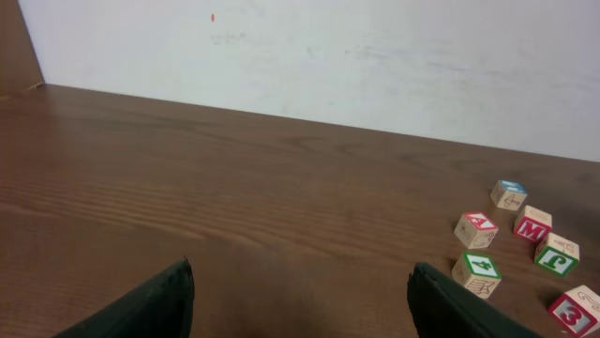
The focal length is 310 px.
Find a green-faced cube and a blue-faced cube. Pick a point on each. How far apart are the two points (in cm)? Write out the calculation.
Green-faced cube: pixel (557, 252), depth: about 32.9 cm
Blue-faced cube: pixel (509, 192), depth: about 41.9 cm
Offset across the image: about 5.8 cm
Depth offset = 41.9 - 32.9 = 9.0 cm
Total distance = sqrt(offset across the image^2 + depth offset^2) = sqrt(5.8^2 + 9.0^2) = 10.7 cm
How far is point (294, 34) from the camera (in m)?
0.530
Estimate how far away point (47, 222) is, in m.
0.315
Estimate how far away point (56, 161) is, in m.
0.406
